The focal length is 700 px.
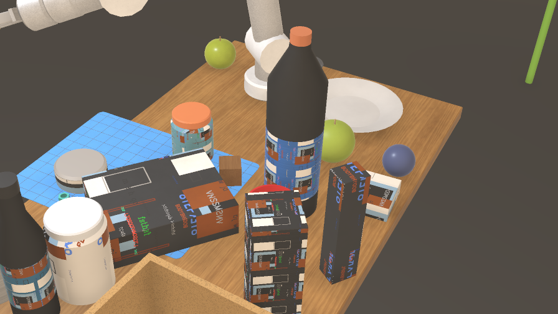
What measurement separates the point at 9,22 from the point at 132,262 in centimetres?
42.0

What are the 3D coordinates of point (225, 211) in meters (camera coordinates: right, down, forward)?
(-0.080, 0.081, 1.044)

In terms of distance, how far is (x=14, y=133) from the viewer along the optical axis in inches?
94.41

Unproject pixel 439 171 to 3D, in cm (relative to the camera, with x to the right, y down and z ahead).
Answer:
(53.1, 4.8, 231.8)

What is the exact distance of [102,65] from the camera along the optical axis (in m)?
2.783

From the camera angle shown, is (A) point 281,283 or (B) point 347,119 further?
(B) point 347,119

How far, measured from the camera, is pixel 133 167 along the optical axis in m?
1.109

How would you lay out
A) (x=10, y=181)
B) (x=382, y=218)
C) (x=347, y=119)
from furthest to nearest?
(x=347, y=119) > (x=382, y=218) > (x=10, y=181)

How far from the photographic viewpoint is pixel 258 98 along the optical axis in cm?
138.6

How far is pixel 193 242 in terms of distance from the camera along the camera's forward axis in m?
1.053

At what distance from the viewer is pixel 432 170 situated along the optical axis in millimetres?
2322

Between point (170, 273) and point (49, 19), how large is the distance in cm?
47.0

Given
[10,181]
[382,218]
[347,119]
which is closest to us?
[10,181]

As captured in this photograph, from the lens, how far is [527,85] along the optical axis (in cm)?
279.2

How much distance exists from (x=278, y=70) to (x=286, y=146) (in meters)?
0.115

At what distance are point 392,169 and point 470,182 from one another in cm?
117.9

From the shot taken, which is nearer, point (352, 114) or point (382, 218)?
point (382, 218)

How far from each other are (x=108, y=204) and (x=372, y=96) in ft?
1.984

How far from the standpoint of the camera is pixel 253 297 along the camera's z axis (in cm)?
84.9

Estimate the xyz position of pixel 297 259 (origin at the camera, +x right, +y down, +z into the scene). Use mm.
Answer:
(22, 120, 820)

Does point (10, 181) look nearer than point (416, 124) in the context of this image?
Yes

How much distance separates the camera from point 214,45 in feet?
4.747

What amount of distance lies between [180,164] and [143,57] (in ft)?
5.965
